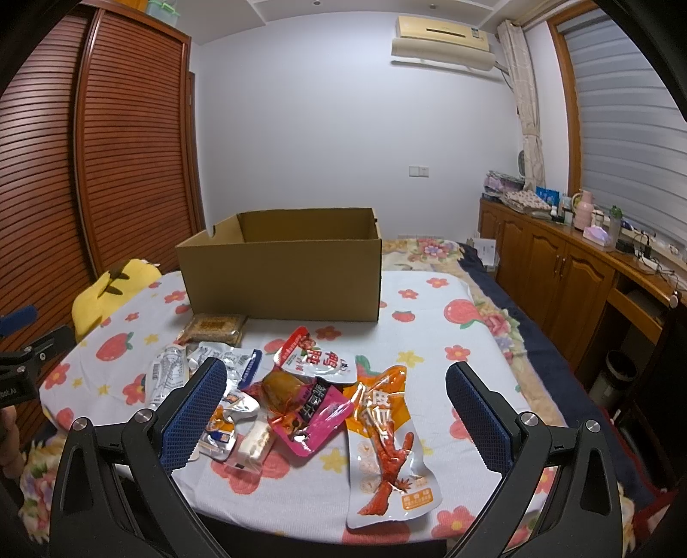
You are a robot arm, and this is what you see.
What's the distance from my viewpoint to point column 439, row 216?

Around 2124 millimetres.

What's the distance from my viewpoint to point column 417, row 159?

Around 1923 millimetres.

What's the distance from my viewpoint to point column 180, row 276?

Around 555 millimetres.

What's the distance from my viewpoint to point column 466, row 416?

Around 82 millimetres.

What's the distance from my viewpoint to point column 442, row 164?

Around 1914 millimetres.

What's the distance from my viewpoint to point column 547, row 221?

Around 1213 millimetres.

